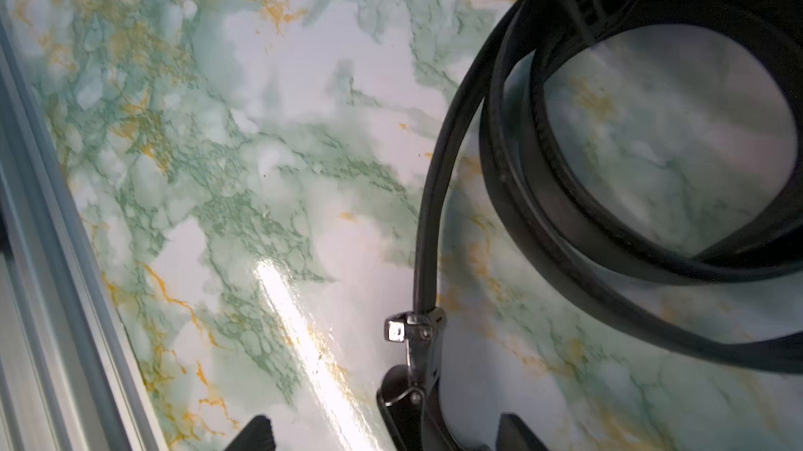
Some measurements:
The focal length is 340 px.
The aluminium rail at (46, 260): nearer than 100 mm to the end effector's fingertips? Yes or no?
No

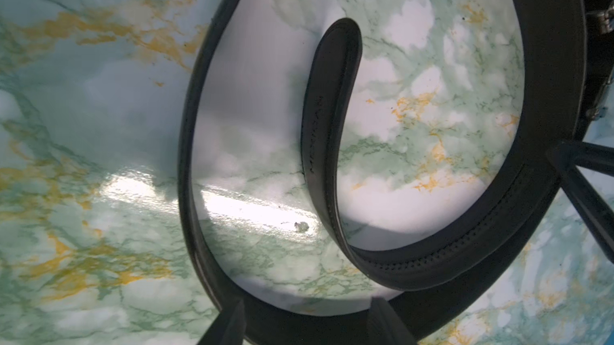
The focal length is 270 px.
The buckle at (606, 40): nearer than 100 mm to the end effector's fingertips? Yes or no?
No

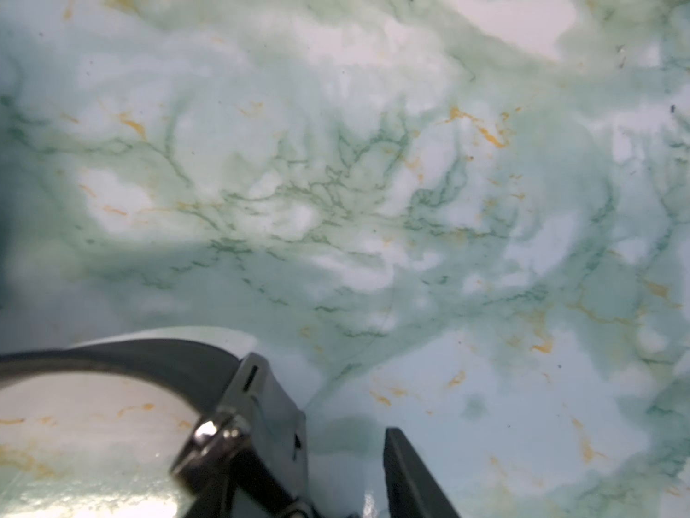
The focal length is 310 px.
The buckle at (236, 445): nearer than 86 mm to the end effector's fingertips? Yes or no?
Yes

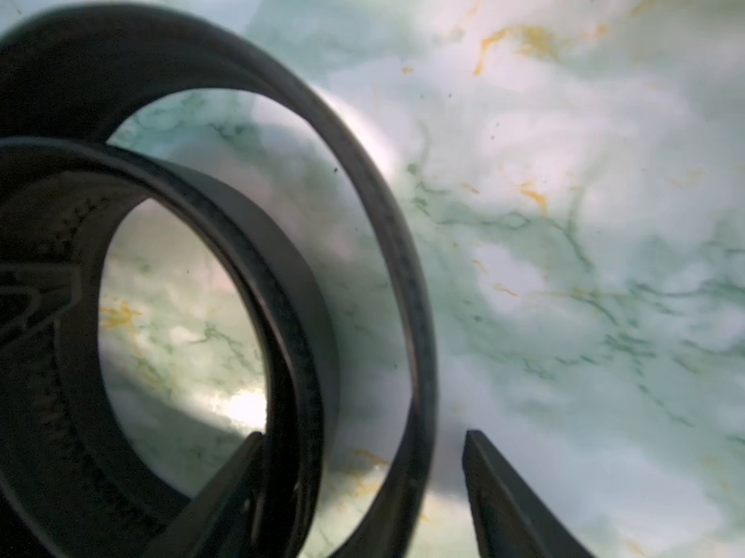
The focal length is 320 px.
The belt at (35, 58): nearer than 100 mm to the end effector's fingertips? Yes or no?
No

